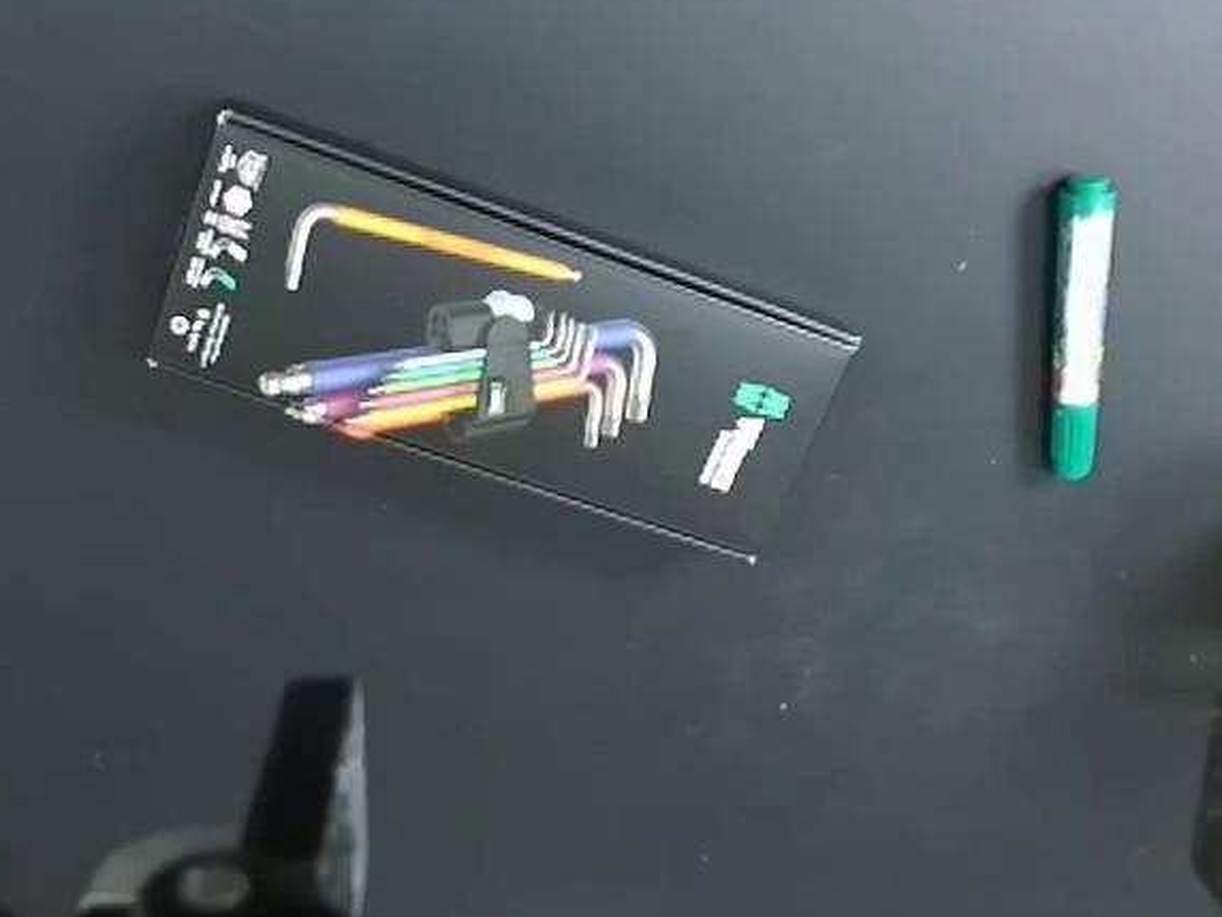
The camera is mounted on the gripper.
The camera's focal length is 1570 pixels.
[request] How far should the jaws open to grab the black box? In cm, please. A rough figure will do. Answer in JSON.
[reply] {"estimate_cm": 9}
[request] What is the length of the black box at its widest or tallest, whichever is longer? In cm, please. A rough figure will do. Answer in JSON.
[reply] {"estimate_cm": 24}
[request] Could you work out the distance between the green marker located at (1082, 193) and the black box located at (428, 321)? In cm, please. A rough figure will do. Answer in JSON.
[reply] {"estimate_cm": 24}
